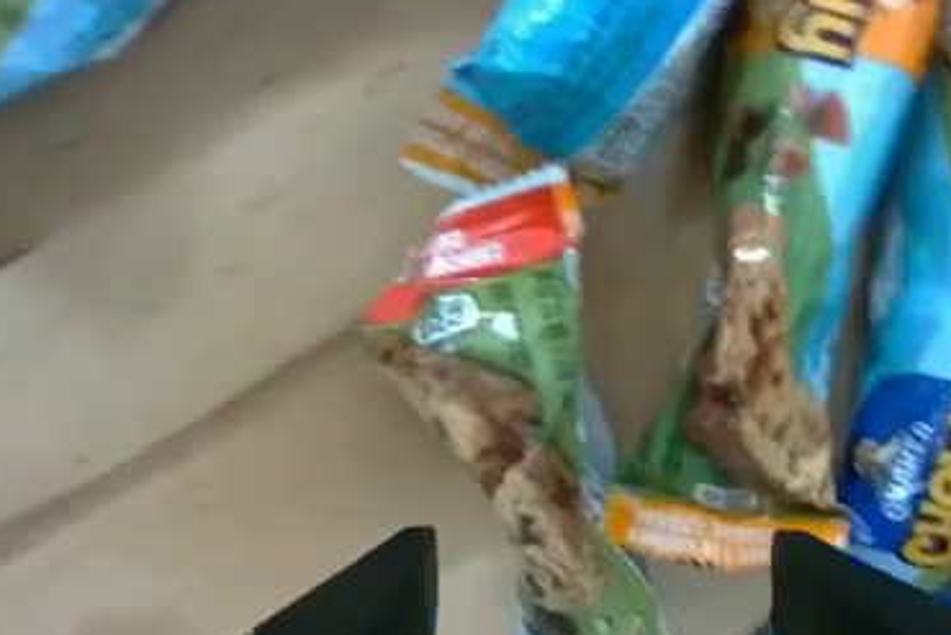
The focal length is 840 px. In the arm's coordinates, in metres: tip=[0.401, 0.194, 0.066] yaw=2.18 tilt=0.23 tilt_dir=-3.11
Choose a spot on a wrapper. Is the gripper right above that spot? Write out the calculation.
Wrapper: pixel (474, 325)
Where the gripper would land: (576, 520)
Error right in the image ≈ -0.015 m
Error up in the image ≈ 0.030 m
Image right, in the arm's axes = (cos(yaw), sin(yaw)) = (cos(2.18), sin(2.18)) = (-0.572, 0.820)
Image up, in the arm's axes = (-sin(yaw), cos(yaw)) = (-0.820, -0.572)
Move = error right × image right + error up × image up = -0.015 × (-0.572, 0.820) + 0.030 × (-0.820, -0.572) = (-0.016, -0.029) m
Target = tip + move = (0.401, 0.194) + (-0.016, -0.029) = (0.385, 0.165) m
Distance to move = √((-0.016)² + (-0.029)²) = 0.033 m
Lined up (within 0.02 m)? 0.033 ≥ 0.02, so no
